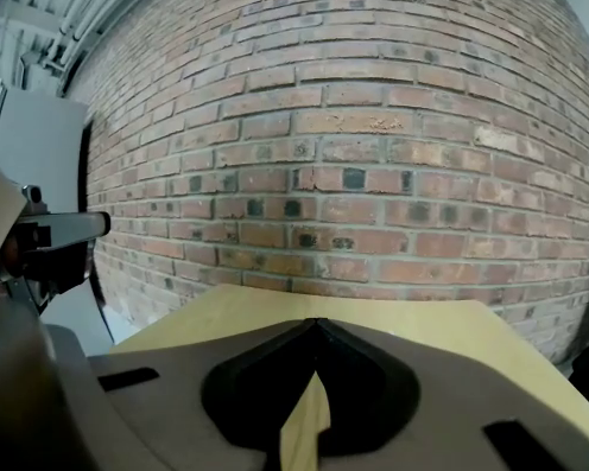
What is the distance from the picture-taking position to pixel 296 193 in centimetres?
35.3

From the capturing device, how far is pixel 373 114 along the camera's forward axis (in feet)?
0.917

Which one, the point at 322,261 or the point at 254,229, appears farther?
the point at 254,229

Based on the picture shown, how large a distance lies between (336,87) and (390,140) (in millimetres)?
155

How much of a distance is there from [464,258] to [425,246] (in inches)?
3.86

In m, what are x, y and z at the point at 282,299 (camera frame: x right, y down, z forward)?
(-0.028, 0.134, 0.367)

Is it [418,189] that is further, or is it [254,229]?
[254,229]

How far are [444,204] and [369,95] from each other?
0.260 metres

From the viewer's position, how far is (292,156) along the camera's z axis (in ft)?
1.116

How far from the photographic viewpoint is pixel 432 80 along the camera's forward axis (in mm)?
224

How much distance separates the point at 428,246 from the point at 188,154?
1.968 ft

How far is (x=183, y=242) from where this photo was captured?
1.541 feet

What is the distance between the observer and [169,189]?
1.499 feet

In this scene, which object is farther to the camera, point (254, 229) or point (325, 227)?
point (254, 229)

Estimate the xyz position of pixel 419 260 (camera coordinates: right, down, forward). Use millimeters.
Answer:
(246, 52, 303)

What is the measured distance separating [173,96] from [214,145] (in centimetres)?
26.0

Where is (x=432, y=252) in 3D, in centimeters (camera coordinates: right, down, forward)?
(27.1, 3.5, 29.2)

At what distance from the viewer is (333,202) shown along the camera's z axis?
1.095 feet

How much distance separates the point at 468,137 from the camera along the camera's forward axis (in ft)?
0.745

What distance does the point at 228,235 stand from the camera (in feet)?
1.371

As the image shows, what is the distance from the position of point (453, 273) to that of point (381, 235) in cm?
18.1
